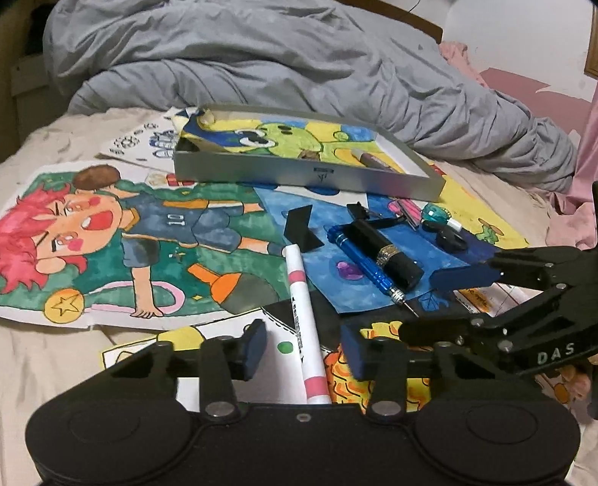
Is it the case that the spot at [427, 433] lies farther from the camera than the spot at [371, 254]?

No.

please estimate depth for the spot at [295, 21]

Roughly 19.4 in from the viewpoint.

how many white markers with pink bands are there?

there's one white marker with pink bands.

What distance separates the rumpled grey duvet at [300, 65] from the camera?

19.8 in.

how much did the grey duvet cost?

can't tell from the photo

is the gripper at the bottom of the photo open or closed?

it's open, with a gap between its fingers.

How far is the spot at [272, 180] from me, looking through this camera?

Somewhere near 12.4 in.

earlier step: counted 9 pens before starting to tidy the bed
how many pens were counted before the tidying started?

9 pens

